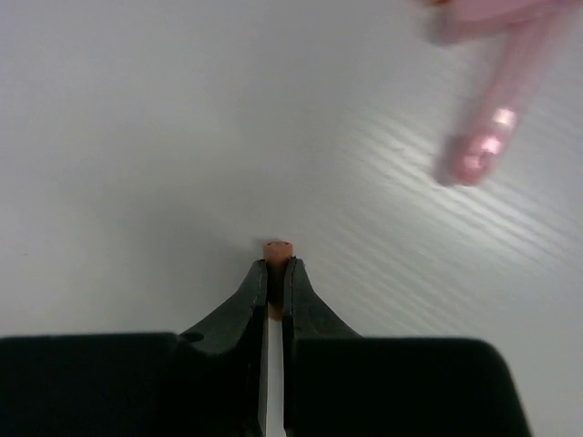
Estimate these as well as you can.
[request] Distance of the point at [290, 137] from the lens? Roughly is fine.
[reply] 6 inches
[request] How far from the camera would you say the point at [491, 83] is?
[A] 11 inches [B] 6 inches
[reply] B
[request] Work out how far the point at [522, 265] is from the camera's viewpoint.
[A] 6 inches [B] 11 inches
[reply] A
[request] From where this photo was taken, how far away is the point at [253, 35]?
[A] 6 inches [B] 4 inches
[reply] A
[request] Distance, the point at [253, 35] to the point at [491, 83]?
[A] 2 inches [B] 4 inches [C] 1 inch
[reply] B
[request] How far into the scene is the point at [437, 160], counting from the camera?
[A] 10 inches [B] 15 inches [C] 6 inches
[reply] C
